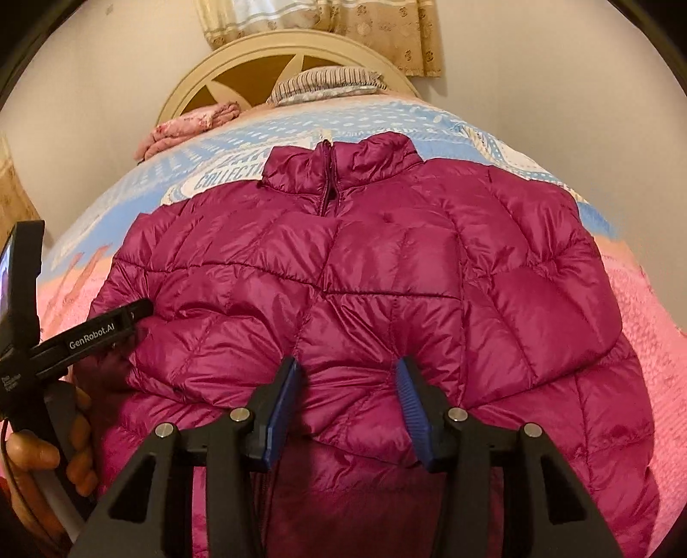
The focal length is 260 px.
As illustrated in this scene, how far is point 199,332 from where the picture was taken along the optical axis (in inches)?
5.08

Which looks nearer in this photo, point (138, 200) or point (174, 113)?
point (138, 200)

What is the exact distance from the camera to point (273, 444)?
0.218 feet

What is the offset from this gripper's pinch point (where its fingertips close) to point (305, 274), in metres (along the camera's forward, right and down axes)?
(0.008, -0.023, -0.047)

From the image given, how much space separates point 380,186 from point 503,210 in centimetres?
11.7

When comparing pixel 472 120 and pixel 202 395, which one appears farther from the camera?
pixel 472 120

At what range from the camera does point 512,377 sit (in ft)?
0.319

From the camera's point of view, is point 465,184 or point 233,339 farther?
point 465,184

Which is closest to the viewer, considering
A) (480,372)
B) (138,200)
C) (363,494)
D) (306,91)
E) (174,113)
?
(363,494)

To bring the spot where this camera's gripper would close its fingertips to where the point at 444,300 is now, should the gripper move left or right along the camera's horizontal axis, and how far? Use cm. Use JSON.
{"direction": "right", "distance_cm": 4.5}

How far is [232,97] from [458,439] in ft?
6.244

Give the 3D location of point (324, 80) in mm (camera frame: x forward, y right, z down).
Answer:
(1015, -111, -1090)

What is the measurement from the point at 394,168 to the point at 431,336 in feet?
0.690

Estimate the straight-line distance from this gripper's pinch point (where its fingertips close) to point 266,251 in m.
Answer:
0.079

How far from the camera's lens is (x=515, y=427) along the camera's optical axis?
3.23 inches

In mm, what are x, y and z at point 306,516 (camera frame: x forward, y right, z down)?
(76, -16, 87)

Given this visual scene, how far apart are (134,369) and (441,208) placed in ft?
0.815

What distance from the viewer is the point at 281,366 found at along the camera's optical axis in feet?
0.343

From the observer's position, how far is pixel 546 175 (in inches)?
11.36

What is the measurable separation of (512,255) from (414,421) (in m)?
0.128

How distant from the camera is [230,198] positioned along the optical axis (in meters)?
0.257

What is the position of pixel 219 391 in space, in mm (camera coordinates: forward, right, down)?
(111, -61, 46)

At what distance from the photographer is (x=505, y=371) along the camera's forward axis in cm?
10.0

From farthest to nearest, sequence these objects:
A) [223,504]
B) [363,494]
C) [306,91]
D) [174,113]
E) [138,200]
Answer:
[174,113]
[306,91]
[138,200]
[363,494]
[223,504]

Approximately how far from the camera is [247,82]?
1158 millimetres

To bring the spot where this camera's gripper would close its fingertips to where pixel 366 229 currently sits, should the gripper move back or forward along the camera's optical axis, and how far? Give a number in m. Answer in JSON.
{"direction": "forward", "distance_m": 0.026}

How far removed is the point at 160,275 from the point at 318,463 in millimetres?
182
